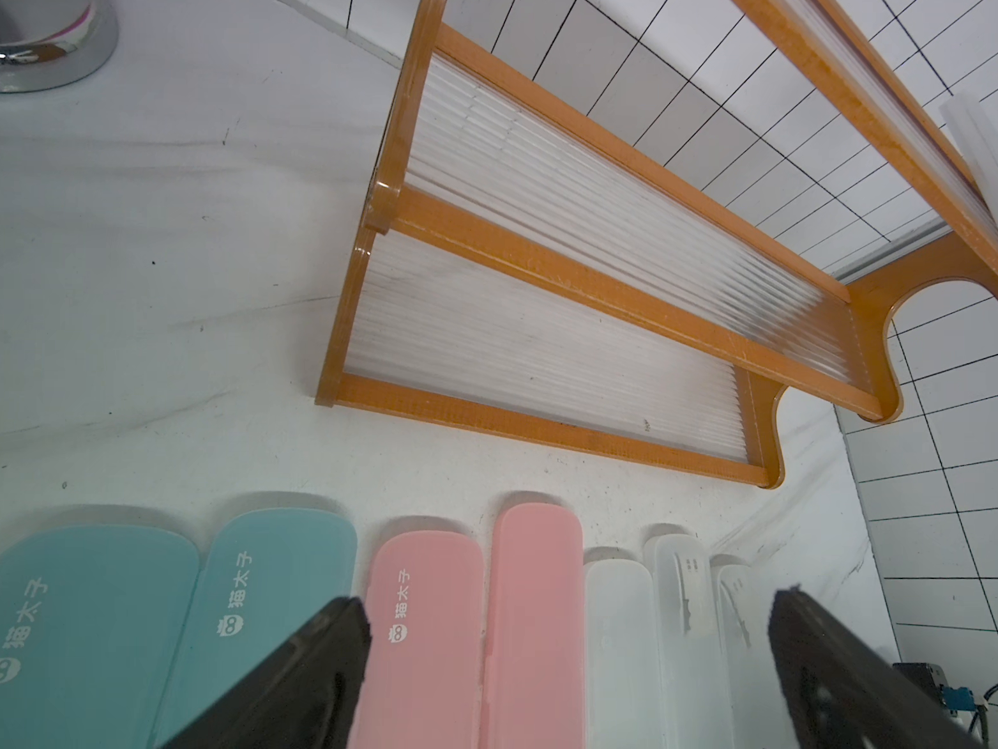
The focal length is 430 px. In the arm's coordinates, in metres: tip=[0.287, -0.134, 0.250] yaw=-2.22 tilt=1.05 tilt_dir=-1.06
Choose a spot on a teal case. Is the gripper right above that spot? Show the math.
Teal case: pixel (60, 654)
Spot straight below the gripper: (342, 597)
Gap right in the image ≈ -0.115 m
Gap up in the image ≈ -0.020 m
Image right, in the arm's axes = (cos(yaw), sin(yaw)) = (cos(-2.22), sin(-2.22)) = (-0.605, -0.797)
Image up, in the arm's axes = (-sin(yaw), cos(yaw)) = (0.797, -0.605)
Move = gap right · image right + gap up · image up = -0.115 · (-0.605, -0.797) + (-0.020) · (0.797, -0.605) = (0.054, 0.104) m
New position = tip + move = (0.287, -0.134) + (0.054, 0.104) = (0.341, -0.030) m
Distance to move = √(0.054² + 0.104²) = 0.117 m
Lined up (within 0.02 m)? 0.117 ≥ 0.02, so no
